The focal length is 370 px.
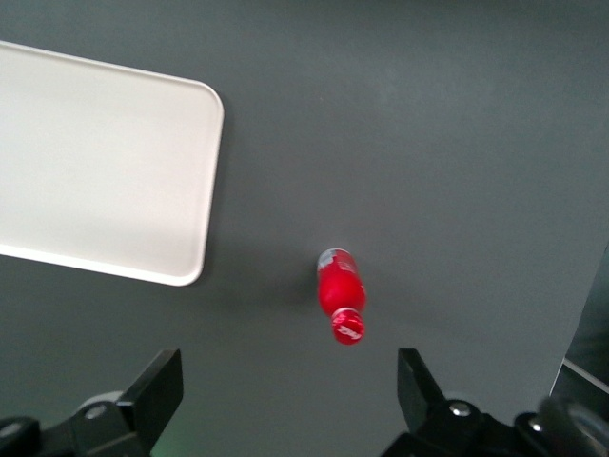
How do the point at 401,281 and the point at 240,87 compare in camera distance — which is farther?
the point at 401,281

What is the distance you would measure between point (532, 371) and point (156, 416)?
590 millimetres

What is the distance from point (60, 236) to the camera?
0.485 m

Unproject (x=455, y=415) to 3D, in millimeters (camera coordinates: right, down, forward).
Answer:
(37, 47, 91)

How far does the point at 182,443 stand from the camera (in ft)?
1.818

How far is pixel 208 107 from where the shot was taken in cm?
45.6

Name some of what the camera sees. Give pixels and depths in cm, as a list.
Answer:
- tray (100, 162): 46.7 cm
- coke bottle (342, 307): 34.9 cm

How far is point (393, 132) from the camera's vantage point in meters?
0.467

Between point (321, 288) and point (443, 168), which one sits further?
point (443, 168)

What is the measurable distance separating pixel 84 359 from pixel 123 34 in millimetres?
442

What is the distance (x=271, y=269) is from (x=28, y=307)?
345 mm

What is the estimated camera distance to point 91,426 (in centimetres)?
9.2

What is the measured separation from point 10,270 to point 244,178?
1.133 feet

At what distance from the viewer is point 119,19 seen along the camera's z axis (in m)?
0.434

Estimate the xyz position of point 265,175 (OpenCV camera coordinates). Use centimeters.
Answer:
(-5.7, -6.9, 47.6)

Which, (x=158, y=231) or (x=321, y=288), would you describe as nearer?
(x=321, y=288)

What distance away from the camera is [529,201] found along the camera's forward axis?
1.603ft

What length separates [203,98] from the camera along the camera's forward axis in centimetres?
45.3
